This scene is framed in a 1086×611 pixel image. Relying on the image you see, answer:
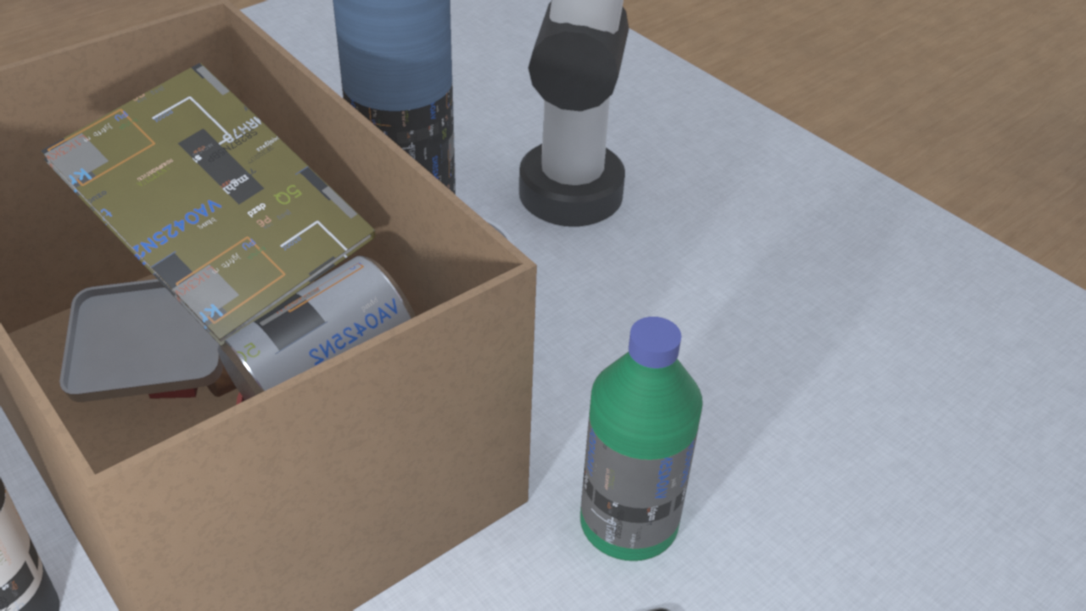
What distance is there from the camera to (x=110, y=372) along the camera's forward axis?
2.633 feet

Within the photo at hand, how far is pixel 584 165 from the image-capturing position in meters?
0.97

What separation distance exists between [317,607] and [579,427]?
0.24 meters

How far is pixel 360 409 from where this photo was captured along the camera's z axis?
59.8 cm

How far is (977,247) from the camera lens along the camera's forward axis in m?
1.00

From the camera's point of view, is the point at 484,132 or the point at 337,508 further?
the point at 484,132

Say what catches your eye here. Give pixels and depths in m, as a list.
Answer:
- book [209,200]: 0.713 m
- bottle [640,445]: 0.662 m

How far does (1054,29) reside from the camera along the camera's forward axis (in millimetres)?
2618

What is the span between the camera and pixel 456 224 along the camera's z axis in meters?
0.67

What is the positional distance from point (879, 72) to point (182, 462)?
2205 mm

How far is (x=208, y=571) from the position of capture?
59.3cm

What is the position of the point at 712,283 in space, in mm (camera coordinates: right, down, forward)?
(145, -19, 951)

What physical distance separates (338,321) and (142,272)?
325mm

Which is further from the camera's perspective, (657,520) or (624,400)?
(657,520)

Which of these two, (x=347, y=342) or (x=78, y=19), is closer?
(x=347, y=342)

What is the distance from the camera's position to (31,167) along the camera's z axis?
809mm

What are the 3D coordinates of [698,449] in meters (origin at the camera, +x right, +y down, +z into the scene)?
(0.115, 0.106, 0.816)

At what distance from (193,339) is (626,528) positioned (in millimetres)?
348
